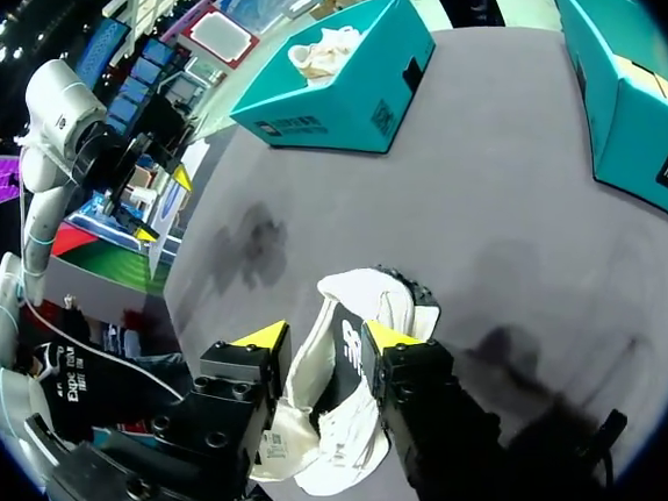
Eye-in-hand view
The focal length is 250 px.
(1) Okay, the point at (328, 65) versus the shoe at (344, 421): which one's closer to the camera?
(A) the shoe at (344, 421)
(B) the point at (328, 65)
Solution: A
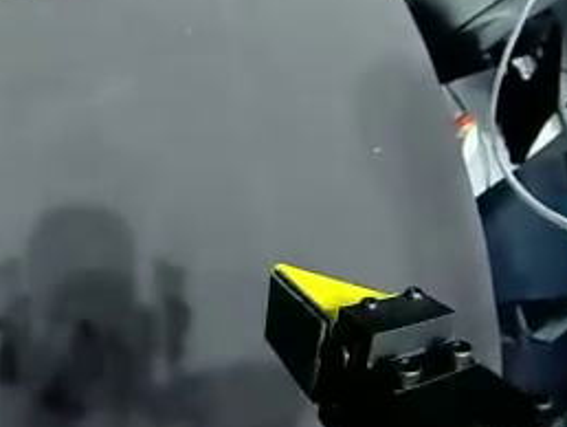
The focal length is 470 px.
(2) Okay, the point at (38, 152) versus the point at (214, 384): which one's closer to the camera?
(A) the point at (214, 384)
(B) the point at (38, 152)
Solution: B
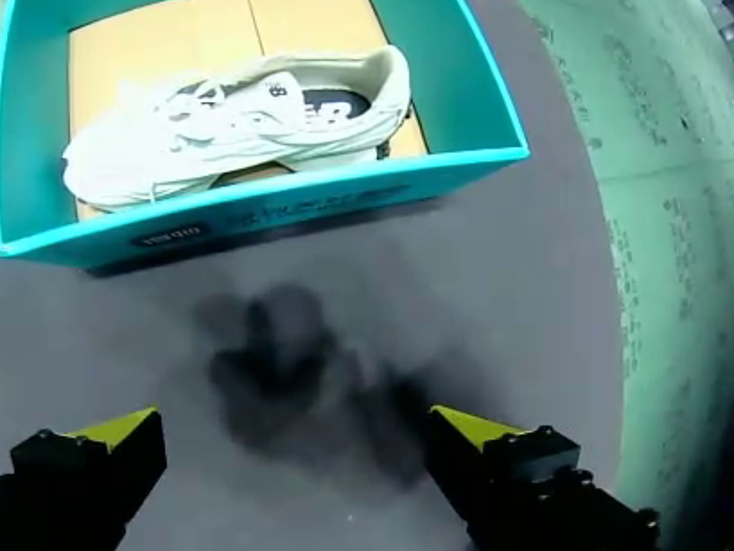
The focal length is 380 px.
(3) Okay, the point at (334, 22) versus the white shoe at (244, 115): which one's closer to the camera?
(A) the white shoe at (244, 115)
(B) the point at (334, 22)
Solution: A
